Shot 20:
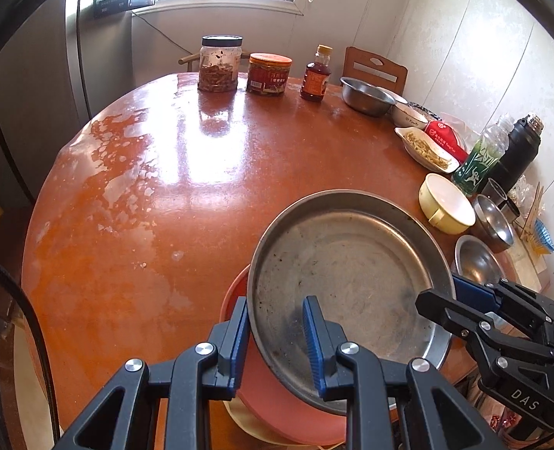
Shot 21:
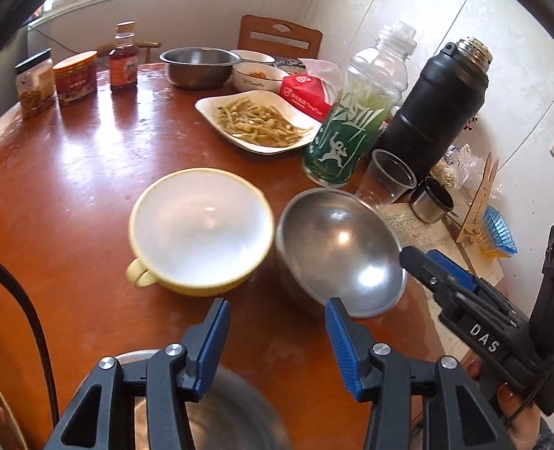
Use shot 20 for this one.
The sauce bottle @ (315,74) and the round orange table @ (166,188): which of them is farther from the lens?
sauce bottle
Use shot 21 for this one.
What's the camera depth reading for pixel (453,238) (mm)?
351
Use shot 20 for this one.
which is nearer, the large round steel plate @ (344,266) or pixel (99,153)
large round steel plate @ (344,266)
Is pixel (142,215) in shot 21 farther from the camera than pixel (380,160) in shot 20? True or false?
false
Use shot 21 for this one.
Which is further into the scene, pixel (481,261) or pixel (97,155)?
pixel (481,261)
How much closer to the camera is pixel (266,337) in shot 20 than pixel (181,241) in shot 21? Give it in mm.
90
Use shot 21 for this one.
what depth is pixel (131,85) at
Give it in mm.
344
